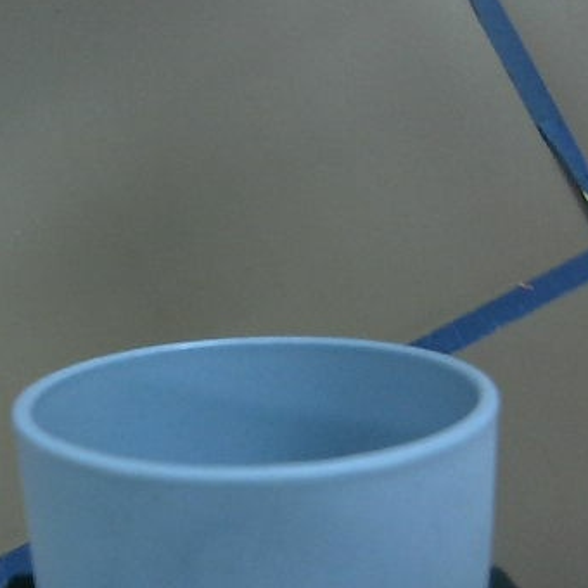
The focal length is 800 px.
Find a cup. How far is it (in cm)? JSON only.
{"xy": [255, 554], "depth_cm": 11.0}
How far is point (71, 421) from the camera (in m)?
0.17
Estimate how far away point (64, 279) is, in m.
0.26
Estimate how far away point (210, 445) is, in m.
0.17
